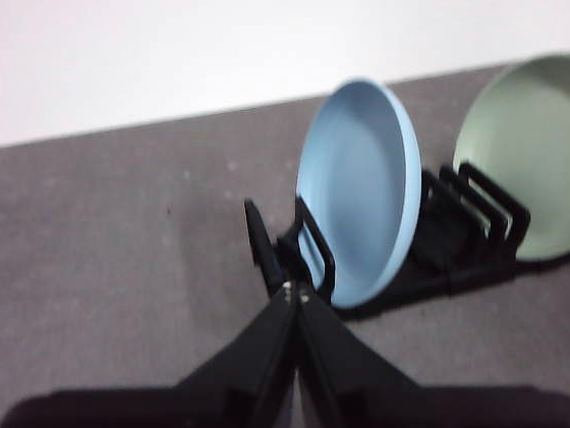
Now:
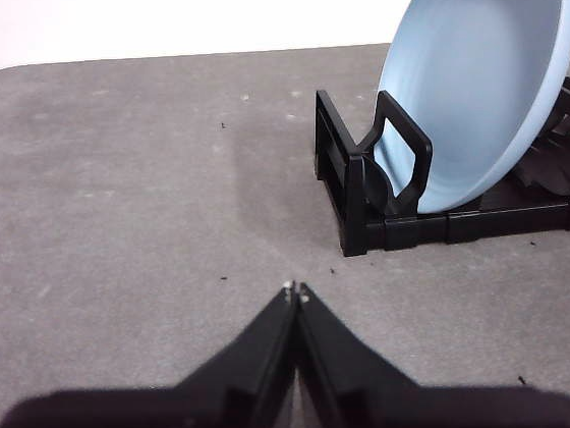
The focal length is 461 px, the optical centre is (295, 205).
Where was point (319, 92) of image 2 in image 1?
[246, 200]
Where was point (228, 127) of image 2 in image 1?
[173, 213]
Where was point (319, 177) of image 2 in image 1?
[254, 264]
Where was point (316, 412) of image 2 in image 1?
on the gripper
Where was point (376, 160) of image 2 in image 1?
[300, 249]
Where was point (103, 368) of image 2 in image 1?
out of view
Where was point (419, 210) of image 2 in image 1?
[333, 304]
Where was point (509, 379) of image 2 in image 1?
out of view
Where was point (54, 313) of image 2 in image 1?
out of view
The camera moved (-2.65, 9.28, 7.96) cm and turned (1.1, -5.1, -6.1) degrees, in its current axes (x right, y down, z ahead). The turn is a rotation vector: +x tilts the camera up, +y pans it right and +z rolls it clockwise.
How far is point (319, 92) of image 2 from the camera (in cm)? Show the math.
Match in image 1: (246, 200)
Lens distortion: small
Corrected for the turn = (246, 200) rotated by (-1.1, 5.1, 6.1) degrees = (287, 206)
Disparity in y = 206 - 92 = 114 px
Pixels from centre = 206 - 205 = 1 px
Depth = (focal length * move down - pixels from centre * move ahead) / disparity = (461 * 9.28 - 1 * 7.96) / 114 = (4278.08 - 7.96) / 114 = 4270.12 / 114 = 37.5 cm
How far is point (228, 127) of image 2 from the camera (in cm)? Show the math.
Match in image 1: (173, 213)
Lens distortion: small
Corrected for the turn = (173, 213) rotated by (-1.1, 5.1, 6.1) degrees = (215, 211)
Disparity in y = 211 - 127 = 84 px
Pixels from centre = 211 - 205 = 6 px
Depth = (focal length * move down - pixels from centre * move ahead) / disparity = (461 * 9.28 - 6 * 7.96) / 84 = (4278.08 - 47.76) / 84 = 4230.32 / 84 = 50.4 cm
